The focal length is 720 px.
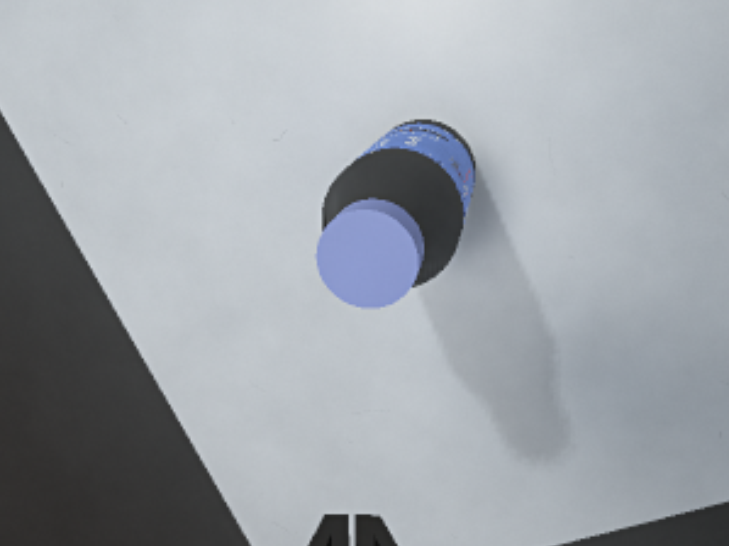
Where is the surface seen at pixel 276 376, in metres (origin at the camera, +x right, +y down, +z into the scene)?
(-0.046, 0.054, 0.378)

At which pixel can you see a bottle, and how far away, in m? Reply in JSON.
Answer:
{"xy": [391, 213], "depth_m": 0.205}

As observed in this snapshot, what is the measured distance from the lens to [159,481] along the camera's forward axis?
41.8 cm

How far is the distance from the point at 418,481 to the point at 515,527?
53 millimetres

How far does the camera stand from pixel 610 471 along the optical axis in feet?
1.17

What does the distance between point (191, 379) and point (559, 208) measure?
0.21 meters

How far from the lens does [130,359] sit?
1.294 feet

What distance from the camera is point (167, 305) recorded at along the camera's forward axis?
1.240 feet

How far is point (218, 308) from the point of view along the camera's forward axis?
0.37 metres

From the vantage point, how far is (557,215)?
32.2 centimetres

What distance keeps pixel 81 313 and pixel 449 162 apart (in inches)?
9.30

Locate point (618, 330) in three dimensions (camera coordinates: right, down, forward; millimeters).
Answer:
(114, 25, 334)

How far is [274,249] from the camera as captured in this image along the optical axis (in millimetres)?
355

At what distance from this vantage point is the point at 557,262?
0.33m
